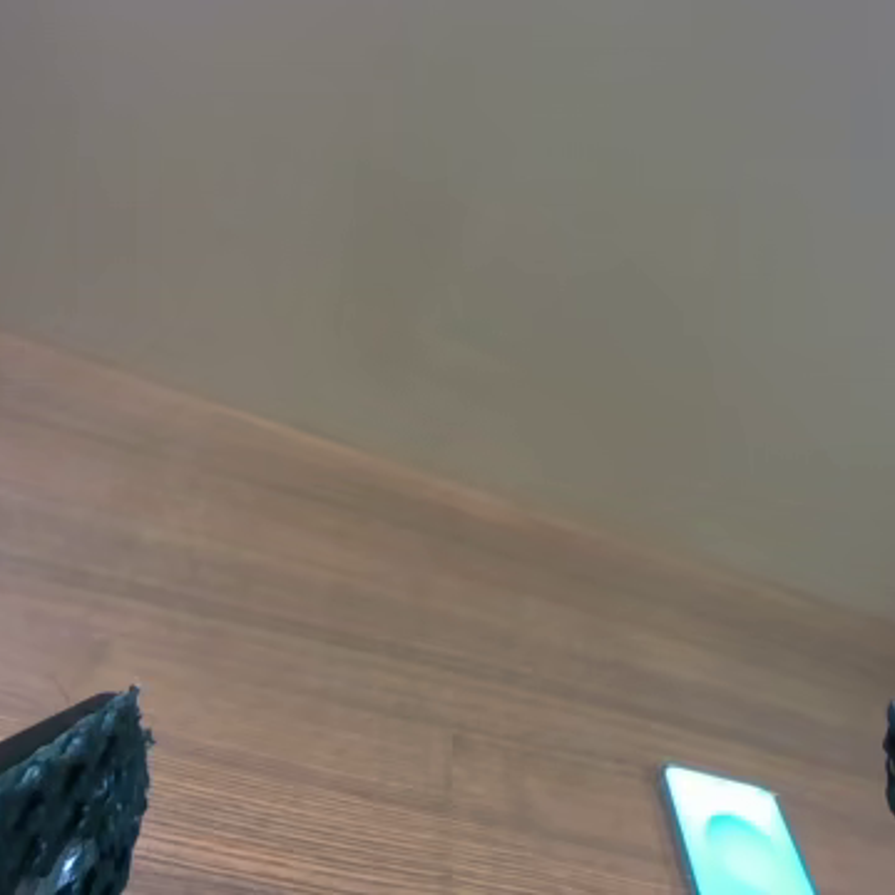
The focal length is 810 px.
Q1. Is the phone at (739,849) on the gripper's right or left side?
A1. right

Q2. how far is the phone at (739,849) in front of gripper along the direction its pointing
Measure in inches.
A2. 7.7 inches

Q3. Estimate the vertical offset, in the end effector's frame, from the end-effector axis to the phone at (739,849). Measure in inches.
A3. 10.9 inches down

